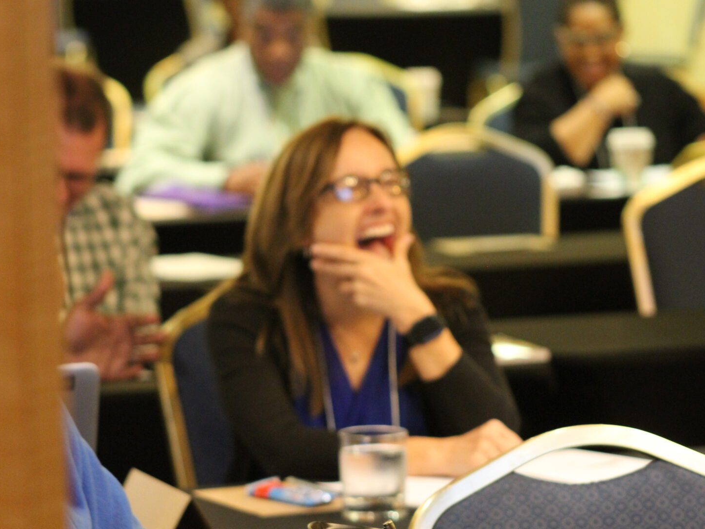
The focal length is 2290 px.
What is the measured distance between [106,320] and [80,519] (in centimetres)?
210

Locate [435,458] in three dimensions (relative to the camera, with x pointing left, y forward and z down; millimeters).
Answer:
(-114, 3138, 266)

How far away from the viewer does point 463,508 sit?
1.88 metres

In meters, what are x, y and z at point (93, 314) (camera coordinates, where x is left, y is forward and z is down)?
(0.48, 4.25, 0.09)

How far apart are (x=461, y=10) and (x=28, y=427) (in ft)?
45.2

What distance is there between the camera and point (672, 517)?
1.92 metres

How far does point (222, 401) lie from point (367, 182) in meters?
0.43

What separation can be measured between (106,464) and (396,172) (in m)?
0.73

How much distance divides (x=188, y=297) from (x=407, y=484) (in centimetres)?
266

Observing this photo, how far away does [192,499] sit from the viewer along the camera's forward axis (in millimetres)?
2854

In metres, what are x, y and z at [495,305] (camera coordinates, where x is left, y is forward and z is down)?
(-0.39, 6.25, 0.11)

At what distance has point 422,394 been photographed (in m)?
3.74

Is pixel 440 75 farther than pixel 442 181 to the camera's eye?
Yes

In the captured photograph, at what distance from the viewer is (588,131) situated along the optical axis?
348 inches

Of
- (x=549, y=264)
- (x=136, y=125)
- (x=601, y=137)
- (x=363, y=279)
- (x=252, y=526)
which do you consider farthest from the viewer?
(x=136, y=125)

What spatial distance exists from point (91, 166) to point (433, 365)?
1365mm

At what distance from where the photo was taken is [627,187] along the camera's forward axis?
813 cm

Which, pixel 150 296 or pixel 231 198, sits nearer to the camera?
pixel 150 296

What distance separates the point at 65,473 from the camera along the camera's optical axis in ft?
1.86

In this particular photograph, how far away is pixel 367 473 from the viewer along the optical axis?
9.09ft

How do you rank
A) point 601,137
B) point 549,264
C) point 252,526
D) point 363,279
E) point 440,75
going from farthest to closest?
point 440,75 > point 601,137 > point 549,264 > point 363,279 > point 252,526

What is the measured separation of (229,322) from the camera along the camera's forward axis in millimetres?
3632

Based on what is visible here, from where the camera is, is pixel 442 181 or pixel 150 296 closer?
pixel 150 296
